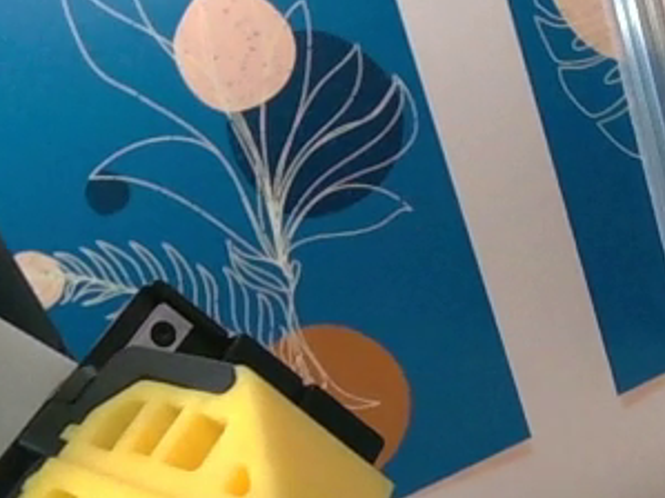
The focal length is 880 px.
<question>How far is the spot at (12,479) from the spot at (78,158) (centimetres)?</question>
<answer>59.6 cm.</answer>
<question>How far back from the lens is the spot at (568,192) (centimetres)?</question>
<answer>86.1 cm.</answer>
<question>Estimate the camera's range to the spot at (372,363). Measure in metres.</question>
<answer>0.802 m.</answer>
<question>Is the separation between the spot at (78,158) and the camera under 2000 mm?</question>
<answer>Yes.</answer>
